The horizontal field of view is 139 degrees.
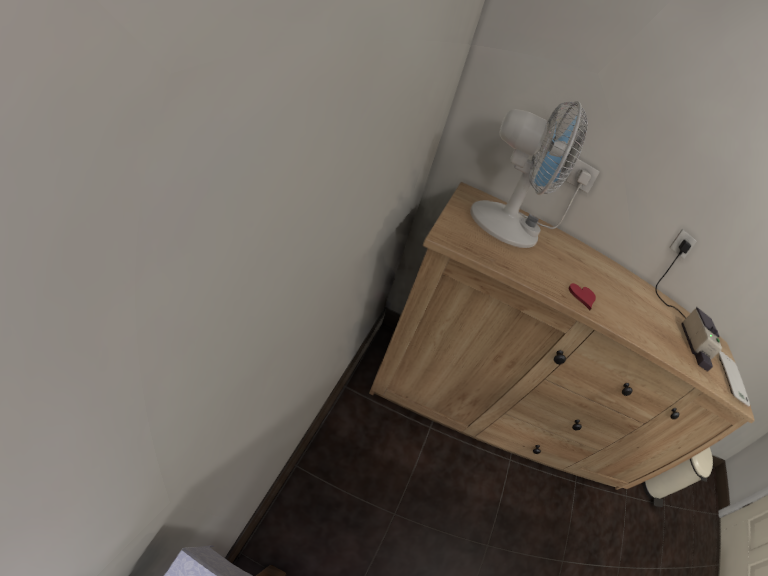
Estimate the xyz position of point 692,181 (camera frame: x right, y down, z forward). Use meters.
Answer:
(0.970, -0.335, 0.616)

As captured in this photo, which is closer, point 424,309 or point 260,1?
point 260,1

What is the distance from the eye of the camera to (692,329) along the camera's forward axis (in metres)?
0.673

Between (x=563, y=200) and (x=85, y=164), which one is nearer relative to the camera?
(x=85, y=164)

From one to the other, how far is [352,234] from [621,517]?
176.4cm

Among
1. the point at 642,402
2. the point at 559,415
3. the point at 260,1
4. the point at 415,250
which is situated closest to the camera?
the point at 260,1

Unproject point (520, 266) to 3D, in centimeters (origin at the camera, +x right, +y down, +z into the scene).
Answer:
(32.3, -5.1, 70.1)

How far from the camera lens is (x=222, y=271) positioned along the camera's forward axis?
26.0cm

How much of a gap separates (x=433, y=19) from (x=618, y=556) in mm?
2017

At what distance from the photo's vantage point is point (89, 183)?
10.6 cm

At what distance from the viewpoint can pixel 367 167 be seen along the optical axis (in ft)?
1.574

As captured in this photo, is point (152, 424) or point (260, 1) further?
point (152, 424)

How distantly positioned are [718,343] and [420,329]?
3.278 ft

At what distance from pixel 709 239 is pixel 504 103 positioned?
0.862m

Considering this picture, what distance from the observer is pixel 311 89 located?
24.9 centimetres

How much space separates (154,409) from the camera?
223 mm

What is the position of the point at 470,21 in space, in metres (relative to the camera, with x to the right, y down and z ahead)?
(0.221, -0.681, 0.587)

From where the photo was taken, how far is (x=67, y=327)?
0.119 m

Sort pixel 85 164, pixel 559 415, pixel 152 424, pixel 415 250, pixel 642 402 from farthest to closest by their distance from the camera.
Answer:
pixel 415 250 → pixel 559 415 → pixel 642 402 → pixel 152 424 → pixel 85 164

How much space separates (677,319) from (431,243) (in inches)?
36.87

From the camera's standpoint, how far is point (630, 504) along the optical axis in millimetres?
992

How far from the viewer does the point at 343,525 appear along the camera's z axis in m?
0.856

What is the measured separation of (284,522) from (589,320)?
108.9 centimetres
